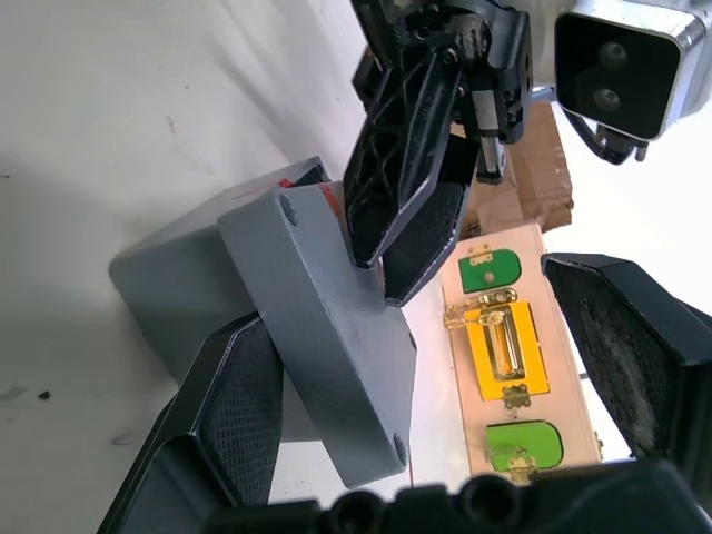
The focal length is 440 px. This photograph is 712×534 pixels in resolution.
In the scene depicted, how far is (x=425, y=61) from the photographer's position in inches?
4.96

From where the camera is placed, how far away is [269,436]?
82 millimetres

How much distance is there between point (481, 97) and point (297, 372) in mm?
105

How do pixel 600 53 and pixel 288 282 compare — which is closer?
pixel 288 282

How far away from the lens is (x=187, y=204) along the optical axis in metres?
0.149

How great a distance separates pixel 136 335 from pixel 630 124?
16.4cm

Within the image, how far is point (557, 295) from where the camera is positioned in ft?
0.327

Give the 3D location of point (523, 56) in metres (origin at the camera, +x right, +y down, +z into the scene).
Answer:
(0.051, -0.065, 0.135)

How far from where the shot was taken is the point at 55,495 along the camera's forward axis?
90 mm

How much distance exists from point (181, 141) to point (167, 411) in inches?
4.49

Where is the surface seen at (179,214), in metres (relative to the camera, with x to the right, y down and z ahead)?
(-0.059, -0.017, 0.144)

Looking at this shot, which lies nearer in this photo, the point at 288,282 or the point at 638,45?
the point at 288,282

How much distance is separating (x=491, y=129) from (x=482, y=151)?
14 millimetres

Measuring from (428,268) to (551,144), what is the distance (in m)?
0.543

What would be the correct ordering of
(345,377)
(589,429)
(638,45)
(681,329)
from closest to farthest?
1. (681,329)
2. (345,377)
3. (638,45)
4. (589,429)

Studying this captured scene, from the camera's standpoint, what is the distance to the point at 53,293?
9.8 cm

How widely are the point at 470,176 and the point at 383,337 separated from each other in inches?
2.78

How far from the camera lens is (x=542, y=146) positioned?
0.596 meters

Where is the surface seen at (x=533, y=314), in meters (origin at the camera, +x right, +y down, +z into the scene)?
(0.171, 0.048, 0.431)

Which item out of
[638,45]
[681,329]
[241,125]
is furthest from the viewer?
[241,125]

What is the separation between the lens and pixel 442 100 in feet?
0.405

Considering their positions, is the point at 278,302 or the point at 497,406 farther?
the point at 497,406

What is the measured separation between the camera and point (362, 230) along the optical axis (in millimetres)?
112
